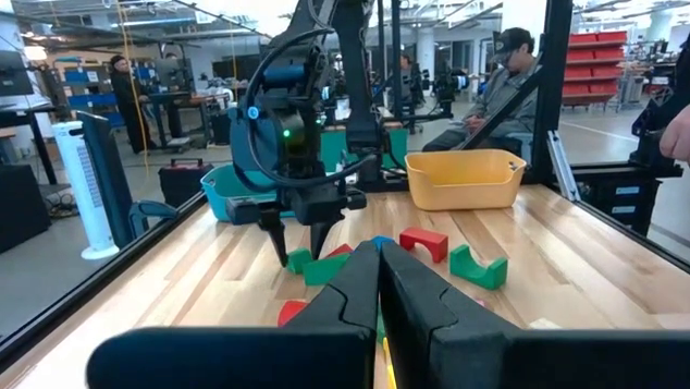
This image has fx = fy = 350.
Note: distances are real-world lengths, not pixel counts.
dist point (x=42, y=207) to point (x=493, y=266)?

149.6 inches.

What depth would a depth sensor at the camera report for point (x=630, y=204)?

28.1 inches.

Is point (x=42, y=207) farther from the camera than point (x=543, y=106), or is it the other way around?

Point (x=42, y=207).

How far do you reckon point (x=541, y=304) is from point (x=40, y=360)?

20.3 inches.

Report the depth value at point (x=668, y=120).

26.3 inches.

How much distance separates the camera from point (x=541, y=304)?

14.6 inches.

